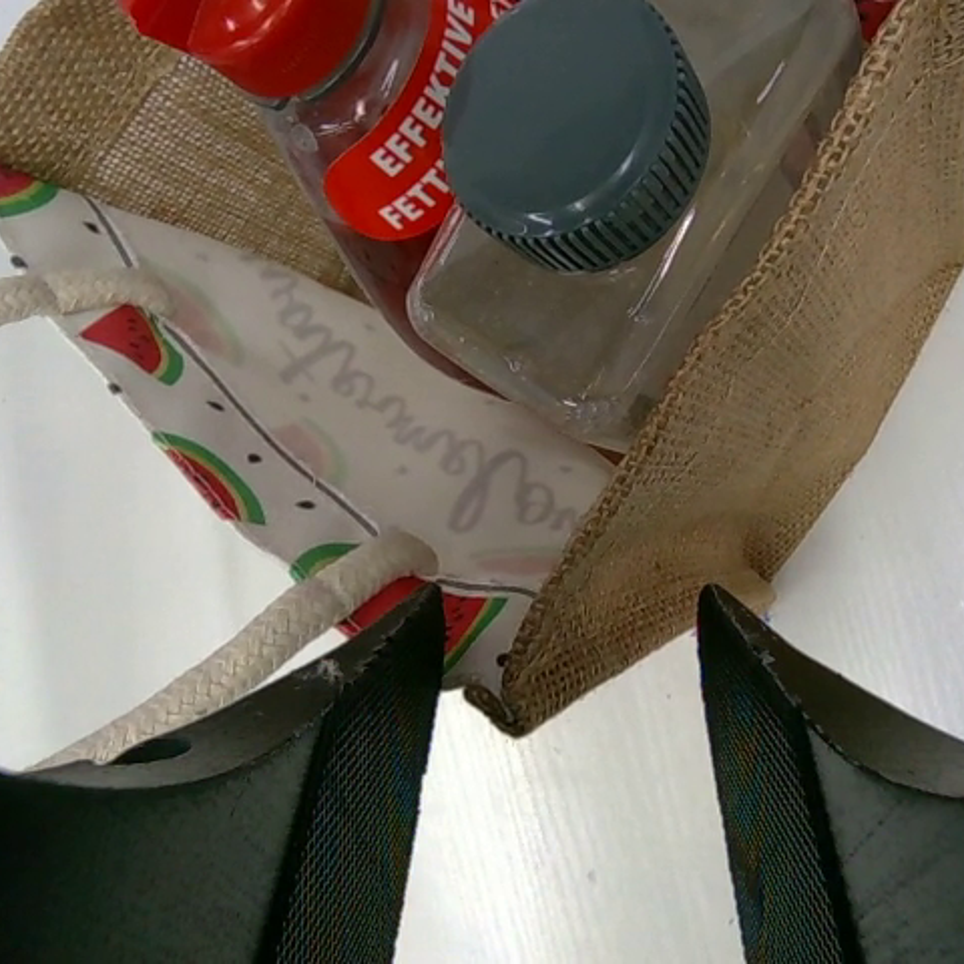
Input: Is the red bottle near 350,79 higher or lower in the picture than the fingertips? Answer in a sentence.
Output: The red bottle near 350,79 is higher in the picture.
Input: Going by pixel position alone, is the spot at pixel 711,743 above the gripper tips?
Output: No.
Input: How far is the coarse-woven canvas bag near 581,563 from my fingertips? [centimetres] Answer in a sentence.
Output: The coarse-woven canvas bag near 581,563 is located 1.9 centimeters from the end effector's fingertips.
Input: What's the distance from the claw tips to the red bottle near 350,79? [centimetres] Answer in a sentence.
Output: From the fingertips, the distance to the red bottle near 350,79 comes to 9.3 centimeters.
